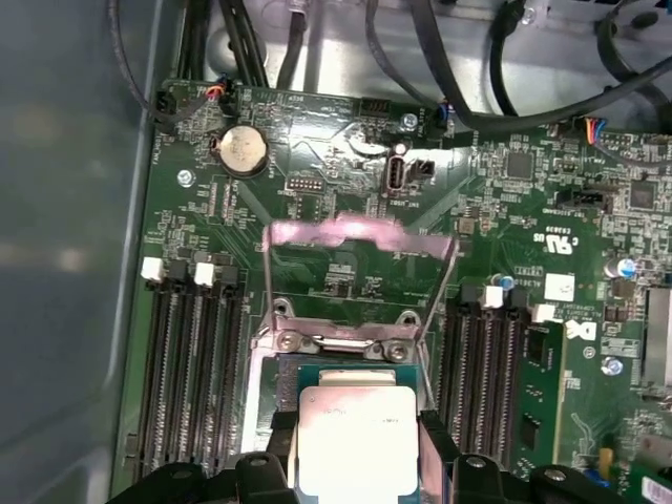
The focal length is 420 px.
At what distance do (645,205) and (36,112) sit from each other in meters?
0.236

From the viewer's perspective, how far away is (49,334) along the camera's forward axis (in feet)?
0.416

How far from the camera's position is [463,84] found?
20.0 cm

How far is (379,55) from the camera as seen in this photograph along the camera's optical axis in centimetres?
13.6

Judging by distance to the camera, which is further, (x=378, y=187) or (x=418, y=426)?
(x=378, y=187)

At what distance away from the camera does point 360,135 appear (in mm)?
184

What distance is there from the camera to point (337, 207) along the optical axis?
0.598ft

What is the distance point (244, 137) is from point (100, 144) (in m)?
0.055

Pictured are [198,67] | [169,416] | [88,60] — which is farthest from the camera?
[198,67]

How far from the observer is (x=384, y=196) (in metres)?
0.183

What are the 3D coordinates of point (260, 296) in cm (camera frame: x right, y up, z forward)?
(-3.1, -1.7, 17.9)

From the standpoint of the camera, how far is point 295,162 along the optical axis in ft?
0.599

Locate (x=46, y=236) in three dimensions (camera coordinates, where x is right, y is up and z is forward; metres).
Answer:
(-0.084, 0.006, 0.121)

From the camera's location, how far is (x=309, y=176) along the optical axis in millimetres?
182

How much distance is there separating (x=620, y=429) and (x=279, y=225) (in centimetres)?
17.5

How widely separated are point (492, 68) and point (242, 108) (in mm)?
118

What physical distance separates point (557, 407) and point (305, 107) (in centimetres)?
15.6

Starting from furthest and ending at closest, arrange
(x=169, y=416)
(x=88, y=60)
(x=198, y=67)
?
(x=198, y=67), (x=169, y=416), (x=88, y=60)

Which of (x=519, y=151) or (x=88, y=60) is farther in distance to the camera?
(x=519, y=151)

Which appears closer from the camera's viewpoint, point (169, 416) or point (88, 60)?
point (88, 60)

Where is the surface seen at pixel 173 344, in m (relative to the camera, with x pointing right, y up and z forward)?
(-0.067, -0.037, 0.175)

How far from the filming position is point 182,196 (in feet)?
0.590

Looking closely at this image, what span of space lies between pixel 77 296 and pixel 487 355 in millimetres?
160
